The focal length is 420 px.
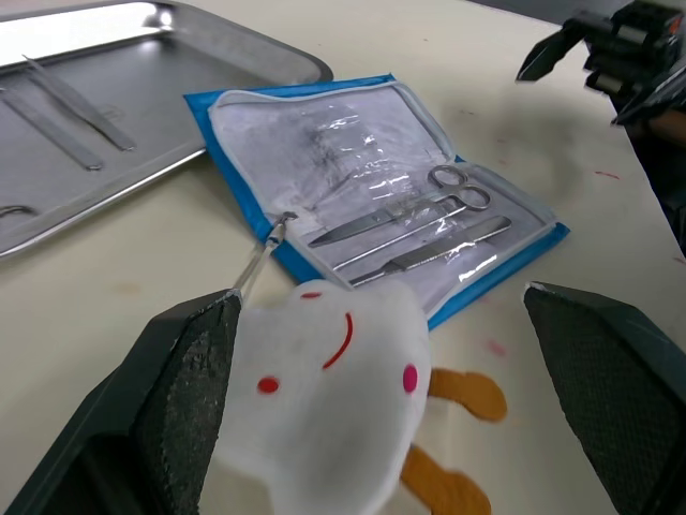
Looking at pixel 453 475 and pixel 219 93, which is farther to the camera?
pixel 219 93

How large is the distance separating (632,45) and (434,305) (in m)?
0.27

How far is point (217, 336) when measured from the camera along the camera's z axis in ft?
0.28

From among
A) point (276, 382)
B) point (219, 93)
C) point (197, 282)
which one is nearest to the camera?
point (276, 382)

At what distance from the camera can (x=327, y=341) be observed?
0.14 meters

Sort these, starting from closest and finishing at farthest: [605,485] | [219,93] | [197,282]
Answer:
1. [605,485]
2. [197,282]
3. [219,93]

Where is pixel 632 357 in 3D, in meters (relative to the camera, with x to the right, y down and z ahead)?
(0.045, 0.016, 0.066)

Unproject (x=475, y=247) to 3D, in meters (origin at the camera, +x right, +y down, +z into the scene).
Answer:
(0.067, -0.005, 0.218)

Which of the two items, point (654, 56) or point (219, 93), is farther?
point (654, 56)

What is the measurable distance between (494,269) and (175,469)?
0.18m

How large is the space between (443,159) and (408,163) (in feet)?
0.10

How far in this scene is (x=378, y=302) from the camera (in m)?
0.14

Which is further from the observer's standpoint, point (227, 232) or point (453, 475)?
point (227, 232)

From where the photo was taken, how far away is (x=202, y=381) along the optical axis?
2.99 inches

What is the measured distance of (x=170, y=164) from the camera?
22.0 centimetres

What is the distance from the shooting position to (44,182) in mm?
205

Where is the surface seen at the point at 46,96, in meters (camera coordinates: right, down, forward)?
(-0.190, -0.103, 0.269)

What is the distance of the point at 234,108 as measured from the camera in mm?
233

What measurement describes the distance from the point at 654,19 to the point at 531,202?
0.534 ft

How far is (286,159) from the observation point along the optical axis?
0.24m

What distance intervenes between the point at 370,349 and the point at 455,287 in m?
0.08

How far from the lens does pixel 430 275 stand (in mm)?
196

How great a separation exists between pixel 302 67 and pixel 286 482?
0.995ft
